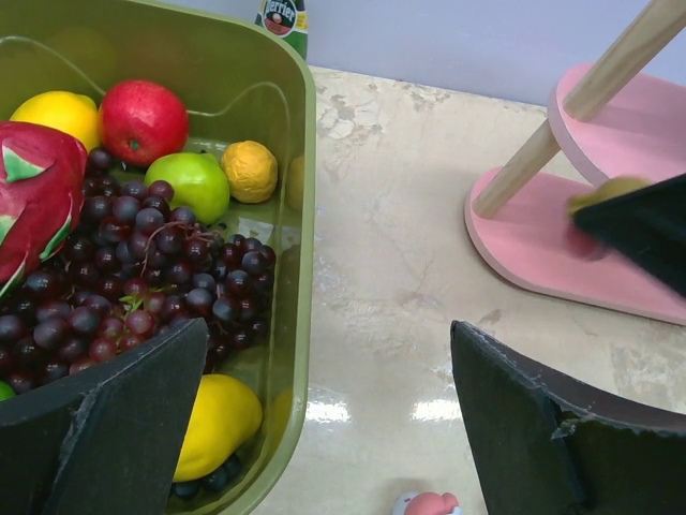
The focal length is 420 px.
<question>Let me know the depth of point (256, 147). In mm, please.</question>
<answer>Approx. 406 mm.</answer>
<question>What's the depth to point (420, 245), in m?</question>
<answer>Approx. 0.500 m.</answer>
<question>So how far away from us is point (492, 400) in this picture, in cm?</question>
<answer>Approx. 10.5 cm.</answer>
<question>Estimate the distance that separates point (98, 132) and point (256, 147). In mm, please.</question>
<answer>Approx. 141 mm.</answer>
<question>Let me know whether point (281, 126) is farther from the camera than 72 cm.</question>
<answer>No.</answer>
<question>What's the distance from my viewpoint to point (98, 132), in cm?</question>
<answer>Approx. 37.5 cm.</answer>
